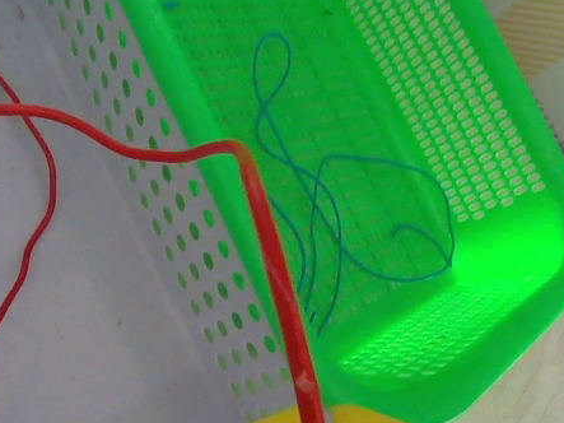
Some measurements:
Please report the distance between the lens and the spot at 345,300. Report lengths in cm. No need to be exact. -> About 31 centimeters from the camera.
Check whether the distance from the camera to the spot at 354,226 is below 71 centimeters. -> Yes
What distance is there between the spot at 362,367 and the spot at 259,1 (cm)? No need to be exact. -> Roughly 27 centimeters.
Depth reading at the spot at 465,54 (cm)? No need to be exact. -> It's roughly 36 centimeters from the lens.
